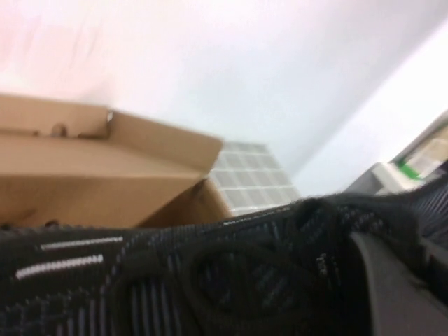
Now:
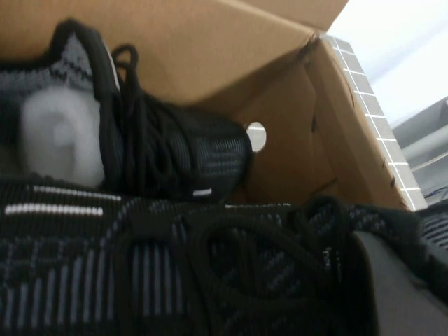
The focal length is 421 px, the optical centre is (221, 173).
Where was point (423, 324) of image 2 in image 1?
on the gripper
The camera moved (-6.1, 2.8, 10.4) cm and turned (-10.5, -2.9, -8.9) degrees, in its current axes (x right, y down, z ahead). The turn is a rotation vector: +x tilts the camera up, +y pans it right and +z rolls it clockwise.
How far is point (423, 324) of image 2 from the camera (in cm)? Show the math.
Match in image 1: it moves with the camera, so can't triangulate
Depth: about 4.8 cm
